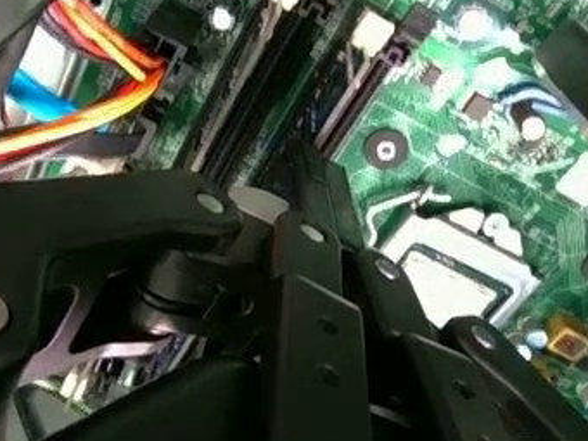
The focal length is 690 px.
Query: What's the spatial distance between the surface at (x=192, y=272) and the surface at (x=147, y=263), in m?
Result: 0.007
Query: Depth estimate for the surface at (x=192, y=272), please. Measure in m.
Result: 0.112
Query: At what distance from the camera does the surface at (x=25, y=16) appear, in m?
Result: 0.101
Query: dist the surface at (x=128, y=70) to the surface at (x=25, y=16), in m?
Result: 0.041
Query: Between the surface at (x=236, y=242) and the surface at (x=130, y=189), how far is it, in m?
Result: 0.023
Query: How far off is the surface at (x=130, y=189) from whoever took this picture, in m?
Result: 0.108
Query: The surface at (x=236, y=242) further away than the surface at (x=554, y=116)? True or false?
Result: False
